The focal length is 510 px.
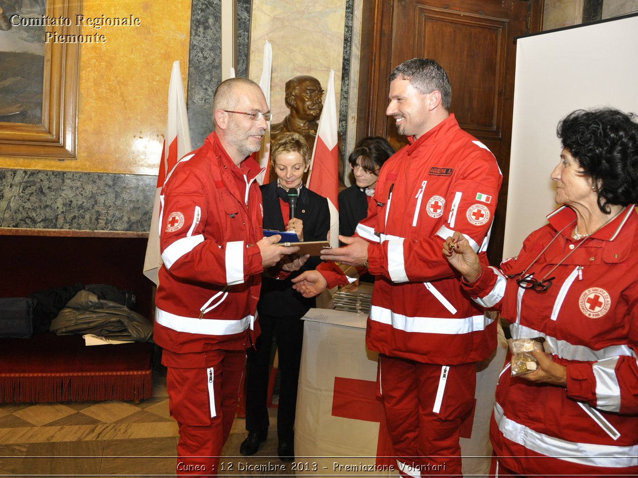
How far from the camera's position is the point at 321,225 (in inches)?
120

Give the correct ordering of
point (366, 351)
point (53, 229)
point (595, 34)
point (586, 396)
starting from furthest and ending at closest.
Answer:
point (53, 229)
point (595, 34)
point (366, 351)
point (586, 396)

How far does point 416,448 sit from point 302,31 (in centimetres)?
357

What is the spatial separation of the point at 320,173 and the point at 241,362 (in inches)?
72.6

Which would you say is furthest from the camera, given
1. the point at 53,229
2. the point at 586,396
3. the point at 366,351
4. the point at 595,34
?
the point at 53,229

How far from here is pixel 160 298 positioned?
6.55 ft

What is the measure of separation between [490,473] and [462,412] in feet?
1.28

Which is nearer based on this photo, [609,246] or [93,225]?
[609,246]

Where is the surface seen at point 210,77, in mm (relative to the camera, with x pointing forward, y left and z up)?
(4156, 891, 1326)

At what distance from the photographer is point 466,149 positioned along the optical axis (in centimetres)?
194

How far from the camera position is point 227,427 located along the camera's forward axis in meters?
2.23

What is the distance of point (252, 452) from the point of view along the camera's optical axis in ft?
9.68

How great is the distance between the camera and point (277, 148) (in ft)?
9.92

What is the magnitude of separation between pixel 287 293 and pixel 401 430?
108 cm

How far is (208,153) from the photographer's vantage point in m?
2.04

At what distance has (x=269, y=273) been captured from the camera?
8.17 feet

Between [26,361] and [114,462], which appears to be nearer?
[114,462]

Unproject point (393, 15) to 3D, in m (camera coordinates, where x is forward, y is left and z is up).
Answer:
(4.54, -0.66, 1.99)

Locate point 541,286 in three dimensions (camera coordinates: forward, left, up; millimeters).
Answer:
(1483, -646, -139)

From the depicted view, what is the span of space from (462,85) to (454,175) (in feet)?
10.4

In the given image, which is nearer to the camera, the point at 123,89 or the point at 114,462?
the point at 114,462

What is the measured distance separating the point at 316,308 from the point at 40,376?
2.05 m

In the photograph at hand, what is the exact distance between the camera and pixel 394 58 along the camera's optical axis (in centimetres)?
454
